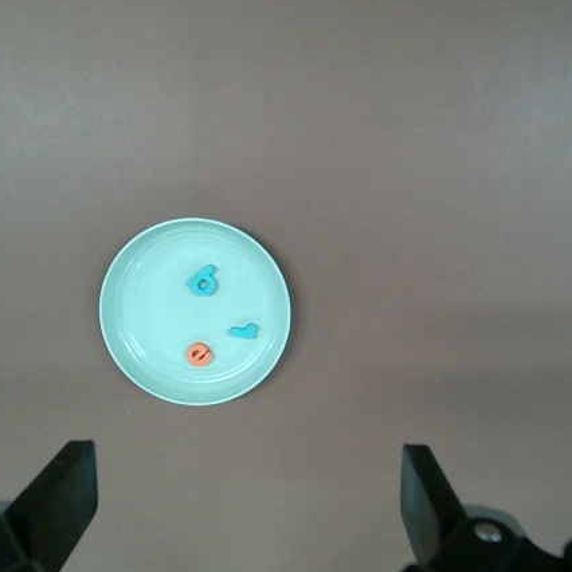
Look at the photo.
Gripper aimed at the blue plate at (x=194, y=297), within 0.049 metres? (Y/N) N.
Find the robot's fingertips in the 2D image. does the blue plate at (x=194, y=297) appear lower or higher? Higher.
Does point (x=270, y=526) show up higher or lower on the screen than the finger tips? Lower.
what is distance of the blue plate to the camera 0.555 metres.
